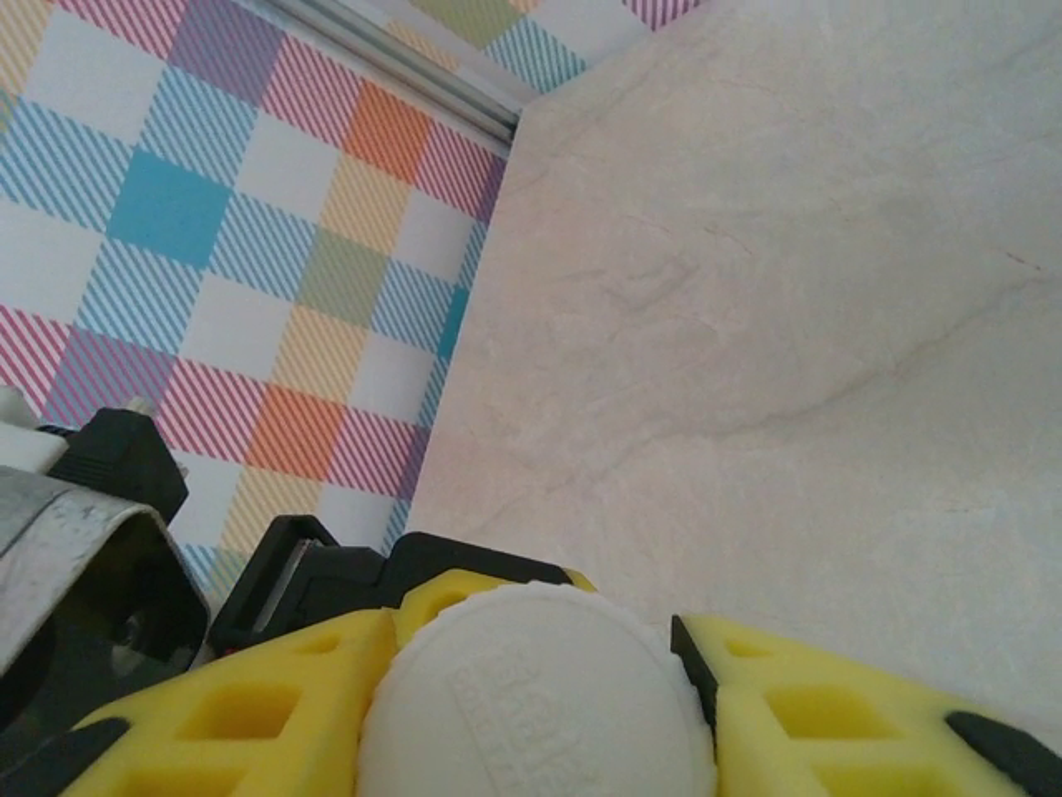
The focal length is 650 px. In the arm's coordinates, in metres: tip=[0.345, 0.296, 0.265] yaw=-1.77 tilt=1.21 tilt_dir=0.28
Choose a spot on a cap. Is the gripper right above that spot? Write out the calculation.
Cap: pixel (535, 698)
Going straight down, the gripper lands at: (533, 646)
Gap right in the image ≈ 0.010 m
Gap up in the image ≈ -0.008 m
Image right, in the arm's axes = (cos(yaw), sin(yaw)) = (cos(-1.77), sin(-1.77)) = (-0.198, -0.980)
Image up, in the arm's axes = (-sin(yaw), cos(yaw)) = (0.980, -0.198)
Move = gap right · image right + gap up · image up = 0.010 · (-0.198, -0.980) + (-0.008) · (0.980, -0.198) = (-0.010, -0.008) m
Goal = tip + move = (0.345, 0.296) + (-0.010, -0.008) = (0.335, 0.288) m
Length of the move = √((-0.010)² + (-0.008)²) = 0.013 m
Lined up (within 0.02 m)? 0.013 < 0.02, so yes
